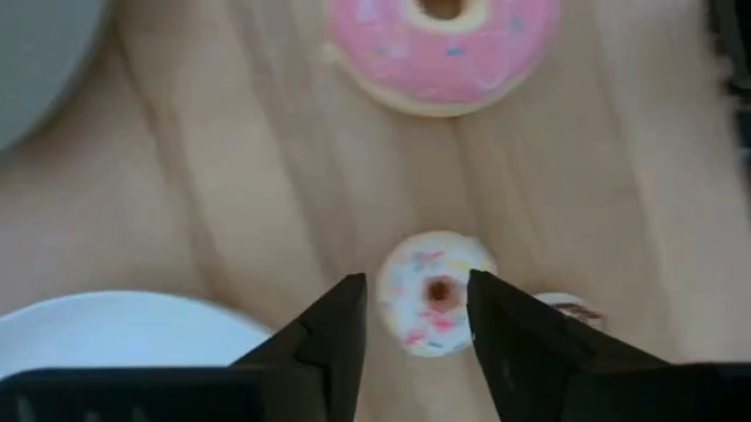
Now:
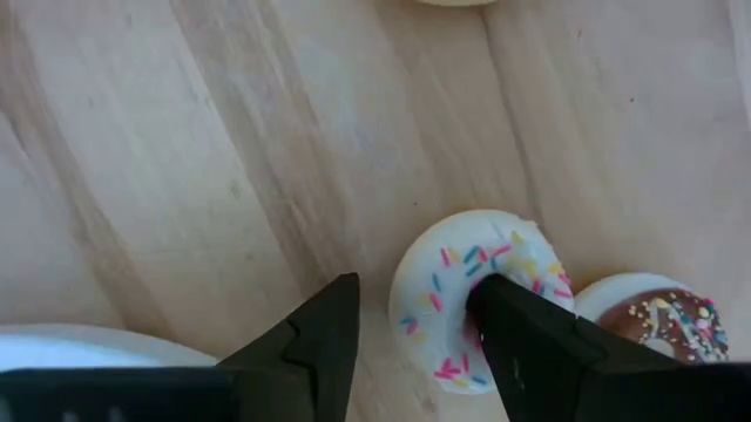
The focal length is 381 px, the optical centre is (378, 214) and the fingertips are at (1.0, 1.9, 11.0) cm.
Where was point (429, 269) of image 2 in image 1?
[404, 265]
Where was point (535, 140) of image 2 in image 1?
[483, 191]
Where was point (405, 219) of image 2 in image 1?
[391, 235]
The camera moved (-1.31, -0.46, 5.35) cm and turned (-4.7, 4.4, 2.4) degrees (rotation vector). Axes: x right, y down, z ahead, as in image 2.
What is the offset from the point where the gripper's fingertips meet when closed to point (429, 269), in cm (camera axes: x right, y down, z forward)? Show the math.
In image 1: (404, 265)
Lens distortion: small
Corrected for the turn = (404, 265) rotated by (4.7, -4.4, -2.4) degrees = (376, 233)
Shift in x = 376 - 429 = -53 px
Pixels from centre = 376 - 378 = -2 px
Depth = (focal length * move right - pixels from centre * move ahead) / shift = (381 * (-1.31) - (-2) * 5.35) / (-53) = (-499.11 - (-10.7)) / (-53) = -488.41 / (-53) = 9.2 cm
Right of the camera = (x - centre x) * depth / focal length = (429 - 378) * 9.2 / 381 = 1.2 cm
Down from the camera = (y - centre y) * depth / focal length = (269 - 214) * 9.2 / 381 = 1.3 cm
Offset = (right, down, depth) - fingertips = (1.2, 1.3, 9.2) - (1.0, 1.9, 11.0) = (0.2, -0.6, -1.8) cm
Between the fingers? maybe
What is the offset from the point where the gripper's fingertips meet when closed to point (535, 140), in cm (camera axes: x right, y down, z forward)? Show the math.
In image 1: (483, 191)
Lens distortion: small
Corrected for the turn = (483, 191) rotated by (4.7, -4.4, -2.4) degrees = (451, 156)
Shift in x = 451 - 535 = -84 px
Pixels from centre = 451 - 378 = 73 px
Depth = (focal length * move right - pixels from centre * move ahead) / shift = (381 * (-1.31) - 73 * 5.35) / (-84) = (-499.11 - 390.55) / (-84) = -889.66 / (-84) = 10.6 cm
Right of the camera = (x - centre x) * depth / focal length = (535 - 378) * 10.6 / 381 = 4.4 cm
Down from the camera = (y - centre y) * depth / focal length = (140 - 214) * 10.6 / 381 = -2.1 cm
Offset = (right, down, depth) - fingertips = (4.4, -2.1, 10.6) - (1.0, 1.9, 11.0) = (3.4, -4.0, -0.4) cm
Between the fingers? no
